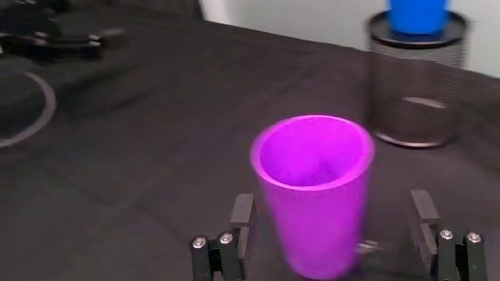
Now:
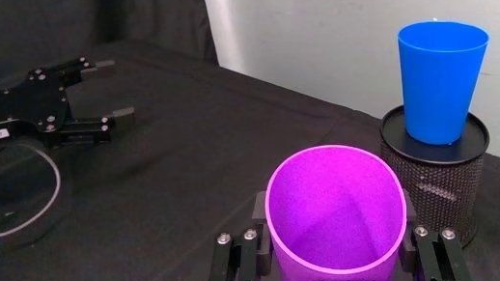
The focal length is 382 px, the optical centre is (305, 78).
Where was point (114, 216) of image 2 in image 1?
[104, 139]
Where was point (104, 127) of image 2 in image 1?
[94, 43]
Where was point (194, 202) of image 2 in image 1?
[184, 124]
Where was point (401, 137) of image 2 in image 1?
[384, 32]
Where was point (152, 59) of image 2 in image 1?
[140, 19]
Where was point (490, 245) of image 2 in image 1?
[475, 140]
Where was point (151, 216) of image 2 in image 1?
[141, 137]
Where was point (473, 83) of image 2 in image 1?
out of view
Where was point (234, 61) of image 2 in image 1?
hidden
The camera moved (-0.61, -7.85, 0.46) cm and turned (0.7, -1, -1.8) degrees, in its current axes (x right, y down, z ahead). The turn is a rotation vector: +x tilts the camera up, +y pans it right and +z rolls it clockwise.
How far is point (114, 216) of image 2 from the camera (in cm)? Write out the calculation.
Match in image 1: (104, 139)
Lens distortion: small
Without the rotation = (104, 139) rotated by (-0.7, 1, 1.8) degrees = (110, 137)
Shift in y = 137 - 216 = -79 px
Pixels from centre = 137 - 78 = 59 px
Depth = (focal length · move down - pixels from centre · move ahead) / shift = (382 · (-7.85) - 59 · 0.46) / (-79) = (-2998.7 - 27.14) / (-79) = -3025.84 / (-79) = 38.3 cm
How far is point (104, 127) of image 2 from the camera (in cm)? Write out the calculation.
Match in image 1: (94, 43)
Lens distortion: small
Without the rotation = (94, 43) rotated by (-0.7, 1, 1.8) degrees = (104, 42)
Shift in y = 42 - 127 = -85 px
Pixels from centre = 42 - 78 = -36 px
Depth = (focal length · move down - pixels from centre · move ahead) / shift = (382 · (-7.85) - (-36) · 0.46) / (-85) = (-2998.7 - (-16.56)) / (-85) = -2982.14 / (-85) = 35.1 cm
